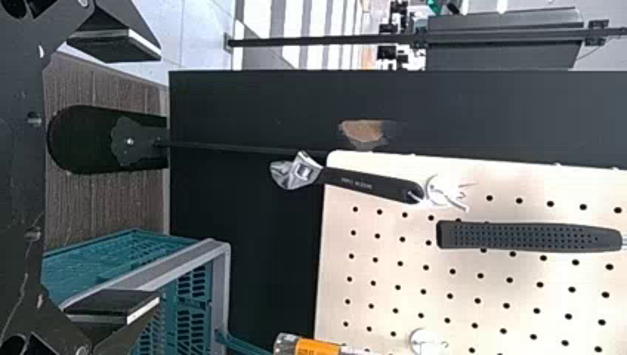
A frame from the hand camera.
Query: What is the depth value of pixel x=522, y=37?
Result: Around 154.4 centimetres
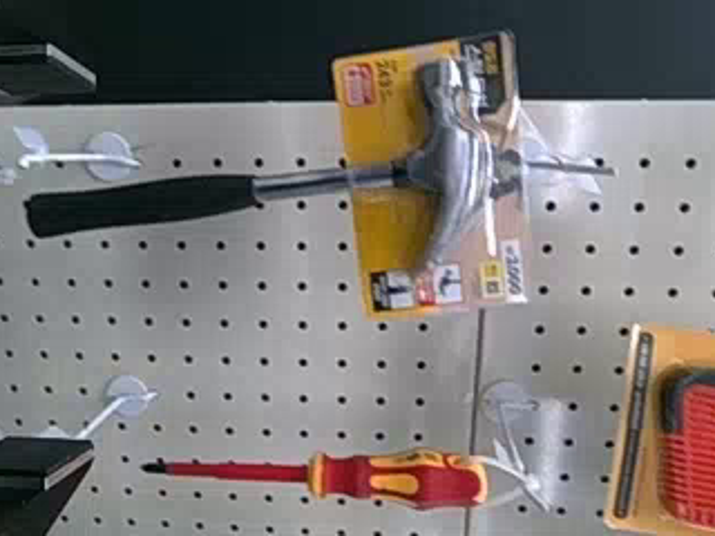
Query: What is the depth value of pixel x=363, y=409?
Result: Around 36.8 centimetres
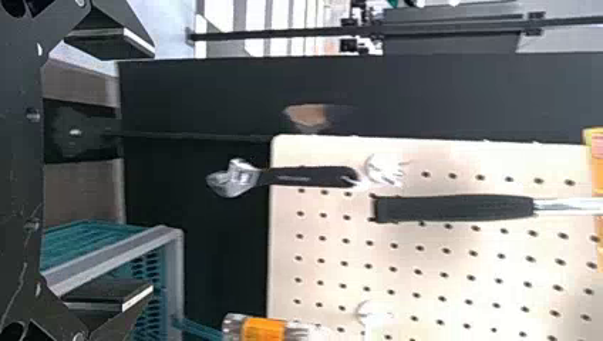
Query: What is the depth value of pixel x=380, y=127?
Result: Around 39.6 centimetres
